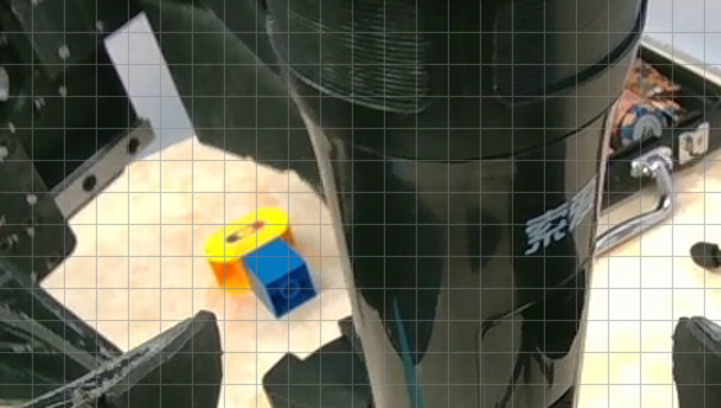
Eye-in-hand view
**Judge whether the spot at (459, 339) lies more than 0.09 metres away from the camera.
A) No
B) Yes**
B

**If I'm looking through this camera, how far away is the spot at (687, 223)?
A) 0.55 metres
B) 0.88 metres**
A

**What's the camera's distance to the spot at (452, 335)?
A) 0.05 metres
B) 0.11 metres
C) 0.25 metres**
B

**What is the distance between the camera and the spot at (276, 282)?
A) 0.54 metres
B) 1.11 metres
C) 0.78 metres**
A

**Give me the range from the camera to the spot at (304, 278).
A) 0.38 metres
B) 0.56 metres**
B

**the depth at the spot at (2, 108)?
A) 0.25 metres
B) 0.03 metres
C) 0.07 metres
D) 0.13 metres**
A

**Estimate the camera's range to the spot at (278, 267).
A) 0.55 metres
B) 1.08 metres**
A

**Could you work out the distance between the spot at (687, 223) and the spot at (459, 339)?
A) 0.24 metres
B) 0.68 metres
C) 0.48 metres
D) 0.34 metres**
C

